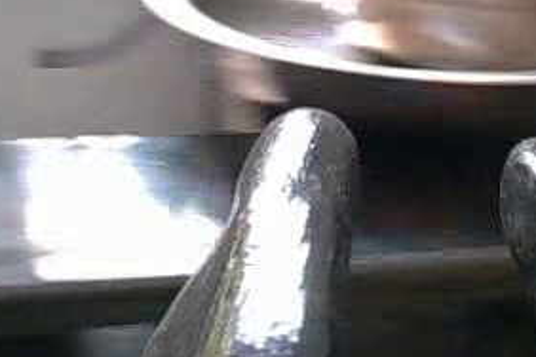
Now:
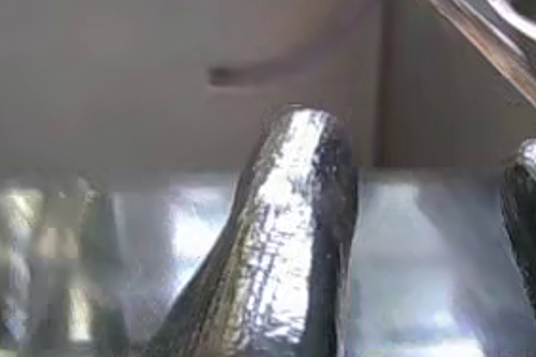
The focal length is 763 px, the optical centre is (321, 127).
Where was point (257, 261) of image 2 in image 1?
on the gripper
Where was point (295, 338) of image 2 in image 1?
on the gripper
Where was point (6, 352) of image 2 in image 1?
out of view
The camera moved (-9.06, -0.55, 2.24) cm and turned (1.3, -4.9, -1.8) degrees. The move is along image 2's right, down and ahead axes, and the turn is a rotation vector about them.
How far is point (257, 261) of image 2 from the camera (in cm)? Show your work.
Same point in image 1: it moves with the camera, so can't triangulate
Depth ≈ 6.6 cm
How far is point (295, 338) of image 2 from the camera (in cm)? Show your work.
Same point in image 1: it moves with the camera, so can't triangulate
Depth ≈ 6.1 cm
